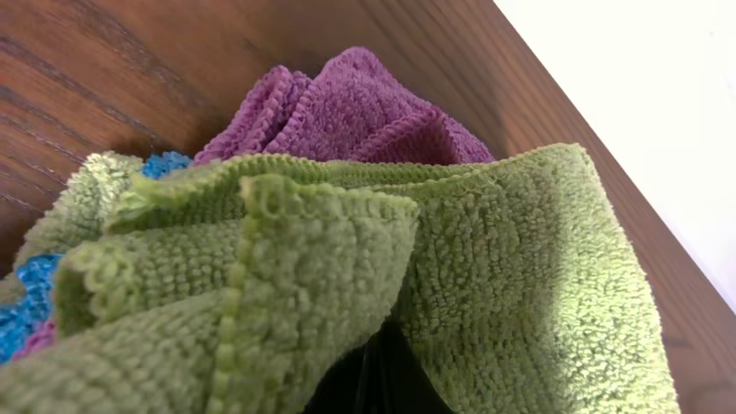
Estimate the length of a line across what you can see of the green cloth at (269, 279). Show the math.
Actual span ≈ 14.0 cm
Edge pixels: (56, 280), (644, 278)
Span in pixels = √((644 - 56)² + (280 - 278)²) = 588 px
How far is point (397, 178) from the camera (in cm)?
10.3
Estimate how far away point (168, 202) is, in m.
0.075
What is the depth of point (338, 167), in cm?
10.0
